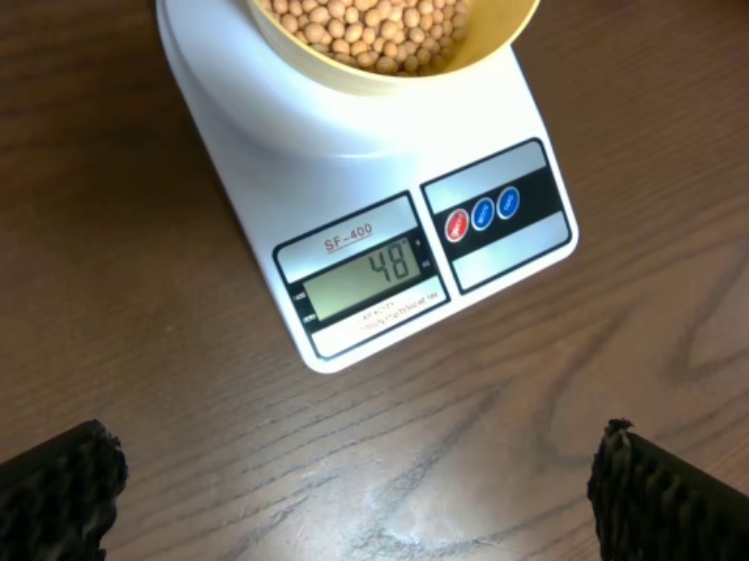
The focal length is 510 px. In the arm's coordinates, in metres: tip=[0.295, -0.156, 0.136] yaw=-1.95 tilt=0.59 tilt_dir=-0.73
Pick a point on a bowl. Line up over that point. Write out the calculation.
Bowl: at (489, 38)
Going straight down, the gripper lands at: (291, 380)
Error right in the image ≈ 0.061 m
Error up in the image ≈ 0.130 m
Image right, in the arm's axes = (cos(yaw), sin(yaw)) = (cos(-1.95), sin(-1.95)) = (-0.370, -0.929)
Image up, in the arm's axes = (-sin(yaw), cos(yaw)) = (0.929, -0.370)
Move = error right * image right + error up * image up = 0.061 * (-0.370, -0.929) + 0.130 * (0.929, -0.370) = (0.098, -0.105) m
New position = tip + move = (0.295, -0.156) + (0.098, -0.105) = (0.393, -0.261) m
Length of the move = sqrt(0.098^2 + (-0.105)^2) = 0.144 m
Lined up before the move (within 0.02 m)? 0.144 >= 0.02, so no
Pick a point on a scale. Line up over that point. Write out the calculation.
Scale: at (398, 194)
Going straight down, the gripper lands at: (291, 380)
Error right in the image ≈ 0.044 m
Error up in the image ≈ 0.084 m
Image right, in the arm's axes = (cos(yaw), sin(yaw)) = (cos(-1.95), sin(-1.95)) = (-0.370, -0.929)
Image up, in the arm's axes = (-sin(yaw), cos(yaw)) = (0.929, -0.370)
Move = error right * image right + error up * image up = 0.044 * (-0.370, -0.929) + 0.084 * (0.929, -0.370) = (0.062, -0.072) m
New position = tip + move = (0.295, -0.156) + (0.062, -0.072) = (0.357, -0.228) m
Length of the move = sqrt(0.062^2 + (-0.072)^2) = 0.095 m
Lined up before the move (within 0.02 m)? 0.095 >= 0.02, so no
